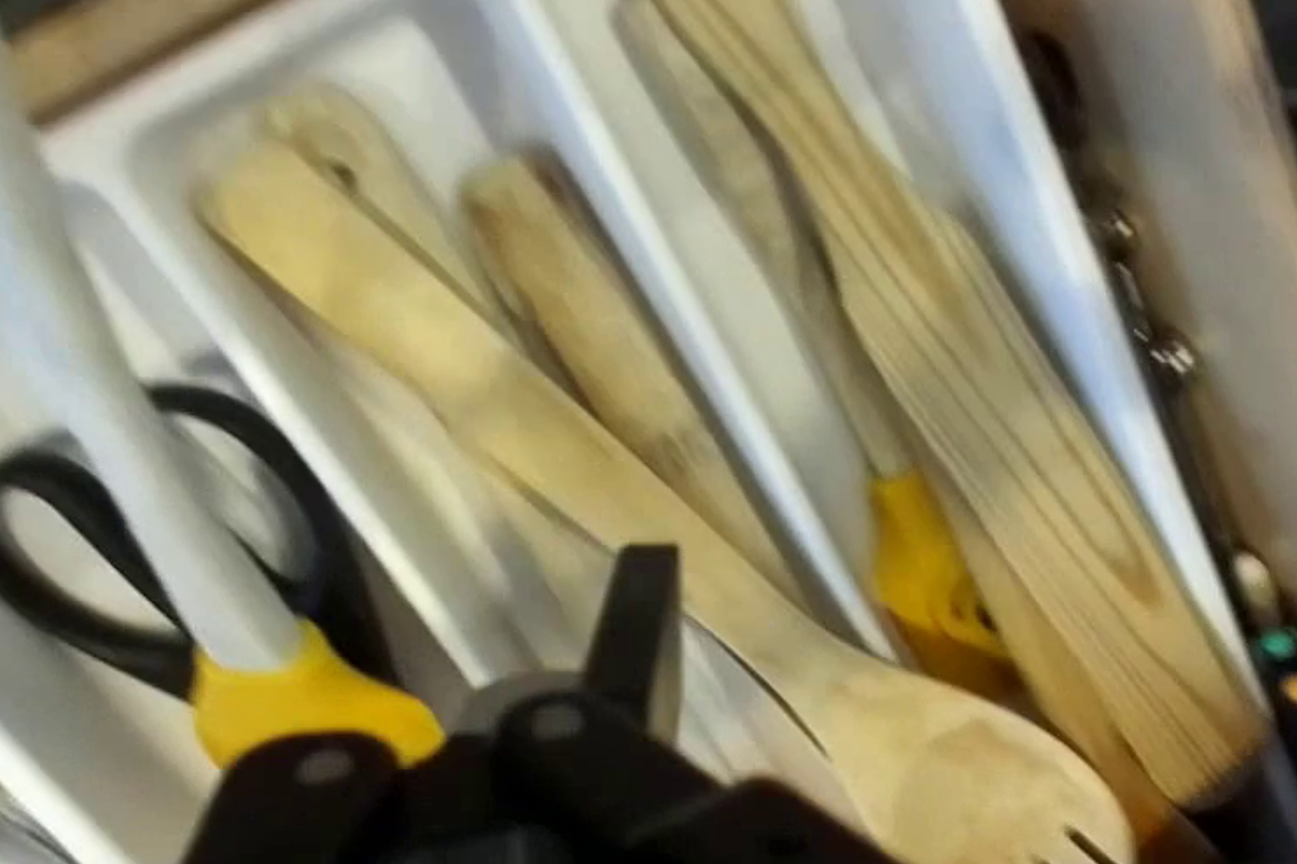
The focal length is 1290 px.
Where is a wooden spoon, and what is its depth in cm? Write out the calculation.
Location: (1131, 668)
Edge pixels: (879, 372), (1008, 297)
Apparent size = √((1008 - 879)² + (372 - 297)²) = 149 px
True size ≈ 4.1 cm
Distance = focal length × true size / apparent size = 1290 × 4.1 / 149 = 35.5 cm
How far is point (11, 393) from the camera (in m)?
0.303
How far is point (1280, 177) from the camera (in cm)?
30.3
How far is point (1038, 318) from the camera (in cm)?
35.2
